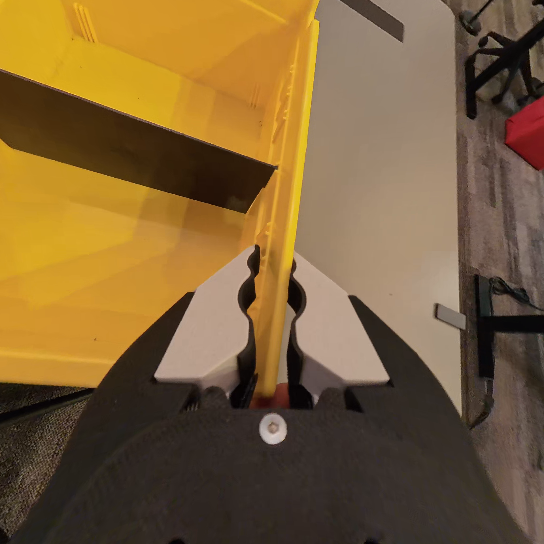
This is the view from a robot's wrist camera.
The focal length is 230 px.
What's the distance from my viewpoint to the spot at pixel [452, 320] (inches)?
10.8 inches
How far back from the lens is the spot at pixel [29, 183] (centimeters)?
17.2 centimeters
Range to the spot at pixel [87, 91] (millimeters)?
199 millimeters
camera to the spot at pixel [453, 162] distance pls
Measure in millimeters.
347 millimeters
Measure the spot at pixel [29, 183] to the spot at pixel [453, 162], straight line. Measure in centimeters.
50.1 centimeters
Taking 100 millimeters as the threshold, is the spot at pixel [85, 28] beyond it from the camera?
yes
